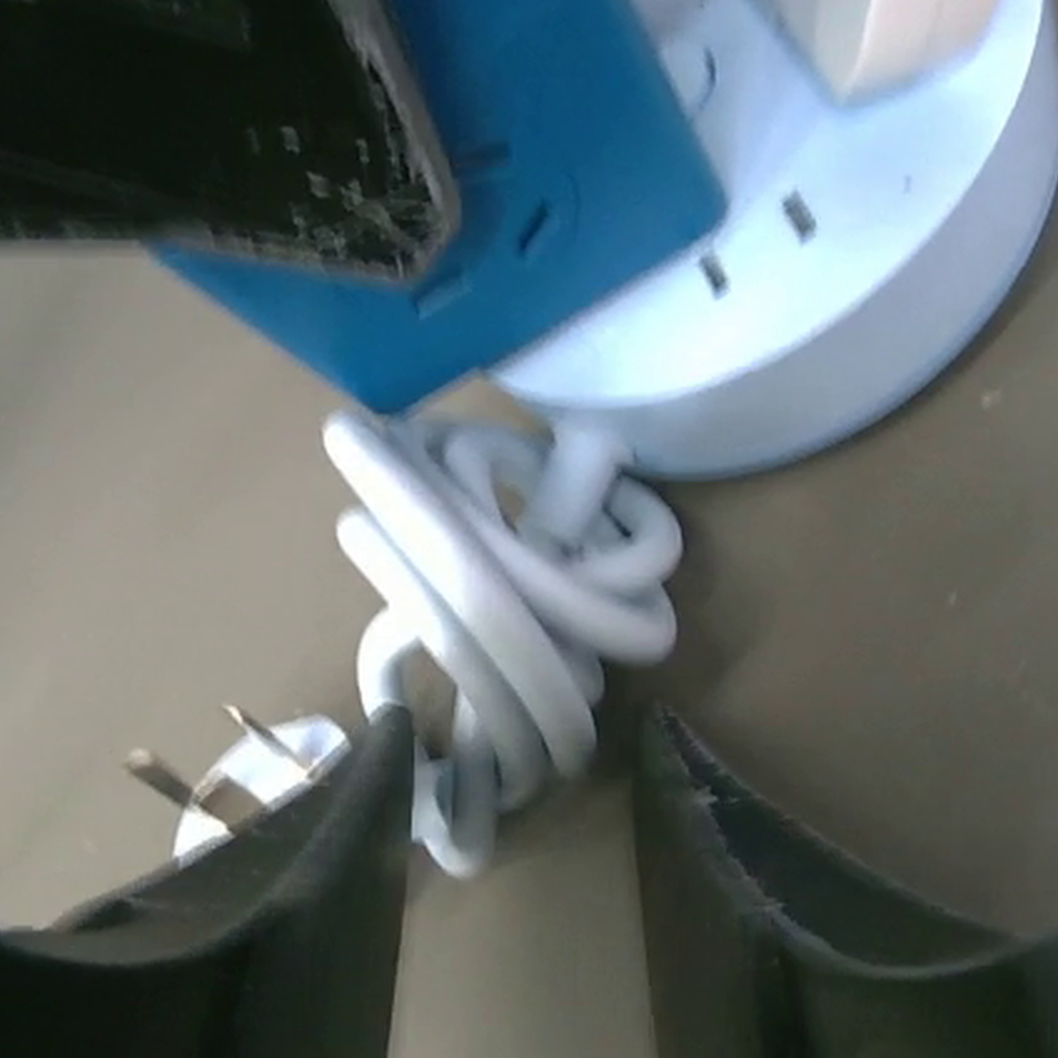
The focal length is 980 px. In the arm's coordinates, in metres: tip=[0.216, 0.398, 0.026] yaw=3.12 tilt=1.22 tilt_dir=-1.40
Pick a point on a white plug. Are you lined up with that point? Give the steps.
White plug: at (869, 38)
Going straight down, the gripper lands at: (526, 727)
Error right in the picture ~ 0.062 m
Error up in the picture ~ 0.073 m
Picture right, in the arm's axes = (cos(yaw), sin(yaw)) = (cos(3.12), sin(3.12)) = (-1.000, 0.022)
Picture up, in the arm's axes = (-sin(yaw), cos(yaw)) = (-0.022, -1.000)
Move = error right * picture right + error up * picture up = 0.062 * (-1.000, 0.022) + 0.073 * (-0.022, -1.000) = (-0.064, -0.072) m
New position = tip + move = (0.216, 0.398) + (-0.064, -0.072) = (0.152, 0.326) m
Distance to move = sqrt((-0.064)**2 + (-0.072)**2) = 0.096 m
Lined up (within 0.02 m)? 0.096 >= 0.02, so no
